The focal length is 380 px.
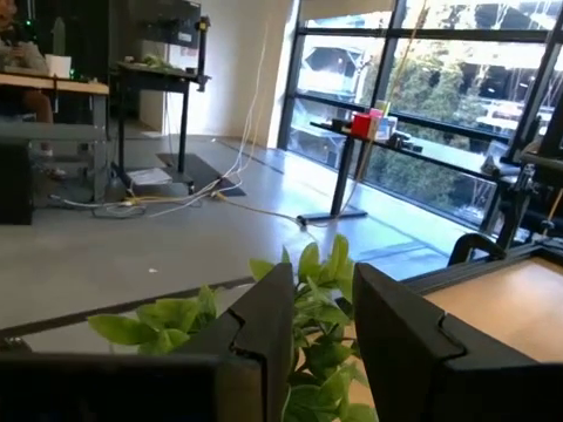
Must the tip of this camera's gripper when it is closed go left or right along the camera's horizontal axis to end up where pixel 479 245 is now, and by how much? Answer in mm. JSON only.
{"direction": "right", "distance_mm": 325}

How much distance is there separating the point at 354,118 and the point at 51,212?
2.065 meters

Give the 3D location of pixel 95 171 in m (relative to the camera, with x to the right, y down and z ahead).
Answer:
(-1.325, -0.280, 2.687)

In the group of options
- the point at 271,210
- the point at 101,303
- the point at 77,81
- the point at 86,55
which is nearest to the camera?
the point at 101,303

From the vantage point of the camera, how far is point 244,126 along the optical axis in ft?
17.288

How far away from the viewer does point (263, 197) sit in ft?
11.295

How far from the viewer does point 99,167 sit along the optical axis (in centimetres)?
268.9

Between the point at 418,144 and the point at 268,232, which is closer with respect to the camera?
the point at 418,144

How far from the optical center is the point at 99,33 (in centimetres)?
268.3

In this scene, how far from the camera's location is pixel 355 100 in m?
4.422

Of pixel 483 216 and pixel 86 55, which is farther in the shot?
pixel 483 216

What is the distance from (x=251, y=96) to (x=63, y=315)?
414.0cm

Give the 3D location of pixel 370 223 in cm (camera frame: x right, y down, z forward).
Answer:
(76.9, 10.8, 331.3)

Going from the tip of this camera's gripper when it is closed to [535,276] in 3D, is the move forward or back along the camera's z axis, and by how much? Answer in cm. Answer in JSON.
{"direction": "forward", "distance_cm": 50.0}

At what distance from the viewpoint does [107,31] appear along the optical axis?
8.921 feet

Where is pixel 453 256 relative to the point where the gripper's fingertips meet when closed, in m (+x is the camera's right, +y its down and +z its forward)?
(0.297, 0.061, 0.568)

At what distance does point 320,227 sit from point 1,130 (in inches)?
87.06

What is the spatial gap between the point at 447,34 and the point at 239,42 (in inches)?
98.81

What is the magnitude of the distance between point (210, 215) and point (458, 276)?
2.449m

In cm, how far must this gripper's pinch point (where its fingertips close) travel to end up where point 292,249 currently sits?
247.8

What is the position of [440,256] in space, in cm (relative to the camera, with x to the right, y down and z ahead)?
(121.3, 34.5, 289.6)

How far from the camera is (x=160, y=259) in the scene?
213.0cm

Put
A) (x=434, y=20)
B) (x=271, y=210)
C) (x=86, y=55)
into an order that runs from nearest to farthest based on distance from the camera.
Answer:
(x=86, y=55), (x=271, y=210), (x=434, y=20)

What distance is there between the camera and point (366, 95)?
4296 mm

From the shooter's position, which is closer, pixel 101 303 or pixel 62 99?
pixel 101 303

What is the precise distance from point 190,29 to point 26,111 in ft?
4.099

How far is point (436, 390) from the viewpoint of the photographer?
0.057 m
